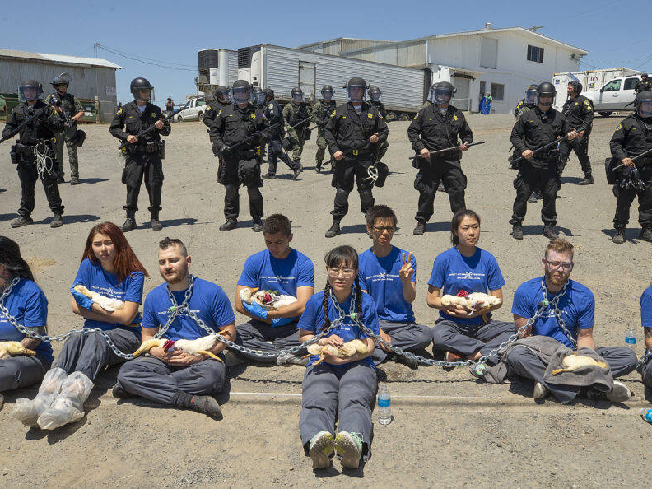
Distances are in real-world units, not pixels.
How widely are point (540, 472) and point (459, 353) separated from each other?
4.66 feet

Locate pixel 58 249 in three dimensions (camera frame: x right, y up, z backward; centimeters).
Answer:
(-384, -8, -826)

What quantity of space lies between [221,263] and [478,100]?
110 ft

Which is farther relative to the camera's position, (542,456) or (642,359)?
(642,359)

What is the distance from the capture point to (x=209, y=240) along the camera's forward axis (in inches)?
338

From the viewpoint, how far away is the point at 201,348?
3.99 metres

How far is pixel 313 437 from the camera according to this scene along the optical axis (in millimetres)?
3166

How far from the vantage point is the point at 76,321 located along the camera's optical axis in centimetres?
582

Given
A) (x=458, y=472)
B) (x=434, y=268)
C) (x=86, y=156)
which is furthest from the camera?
(x=86, y=156)

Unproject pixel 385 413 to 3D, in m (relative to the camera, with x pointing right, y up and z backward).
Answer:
(0.39, -1.11, -3.70)

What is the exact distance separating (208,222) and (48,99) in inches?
135

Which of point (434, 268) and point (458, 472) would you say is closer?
point (458, 472)

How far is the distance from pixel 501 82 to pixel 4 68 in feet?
98.5

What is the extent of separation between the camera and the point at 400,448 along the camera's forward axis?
3388mm

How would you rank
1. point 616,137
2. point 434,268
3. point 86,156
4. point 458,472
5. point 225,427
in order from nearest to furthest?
point 458,472
point 225,427
point 434,268
point 616,137
point 86,156

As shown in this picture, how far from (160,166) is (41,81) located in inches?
1048

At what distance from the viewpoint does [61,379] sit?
12.6 feet

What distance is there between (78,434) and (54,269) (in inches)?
172

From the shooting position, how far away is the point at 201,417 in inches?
150

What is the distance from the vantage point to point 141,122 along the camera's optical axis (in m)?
8.93

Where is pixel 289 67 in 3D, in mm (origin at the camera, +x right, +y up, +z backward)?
(-1631, 7975, -25410)

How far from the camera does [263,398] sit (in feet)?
13.2

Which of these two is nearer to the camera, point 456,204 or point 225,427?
point 225,427
